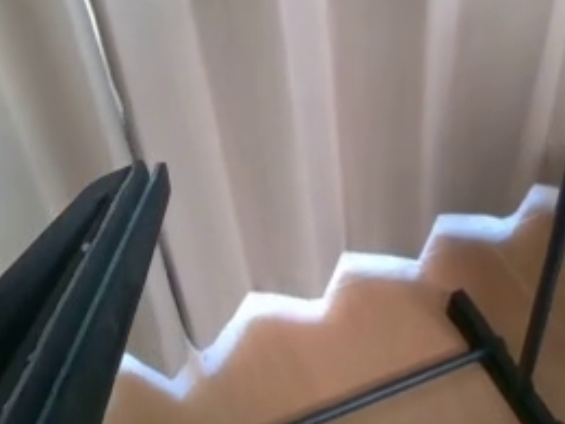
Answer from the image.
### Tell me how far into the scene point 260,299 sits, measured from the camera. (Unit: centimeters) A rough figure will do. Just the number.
121

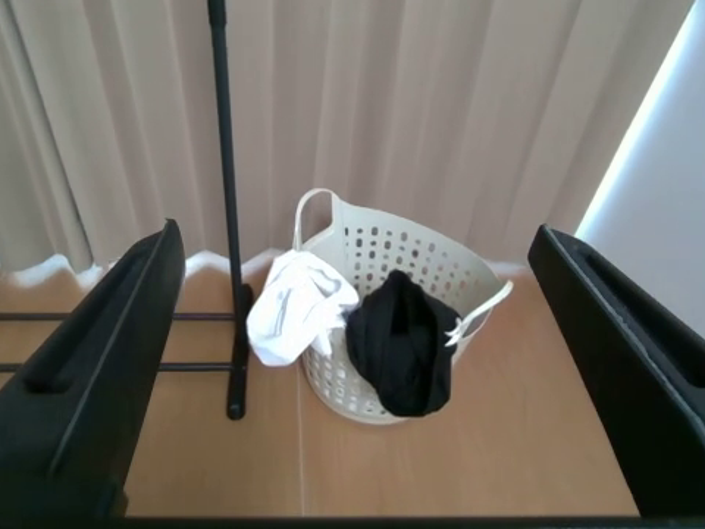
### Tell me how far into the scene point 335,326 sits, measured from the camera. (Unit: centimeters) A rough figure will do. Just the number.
82

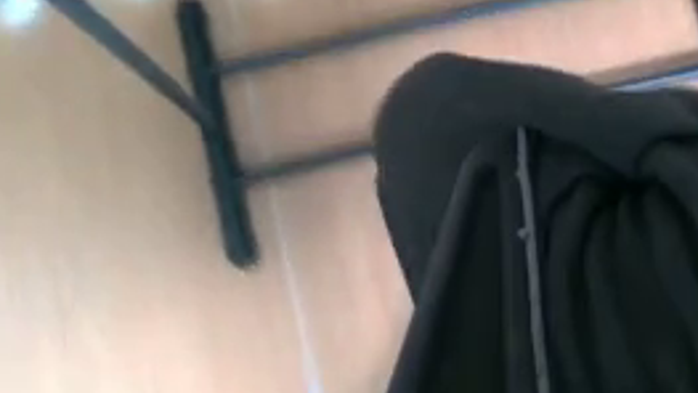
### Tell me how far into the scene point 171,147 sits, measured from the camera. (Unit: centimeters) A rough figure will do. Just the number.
131

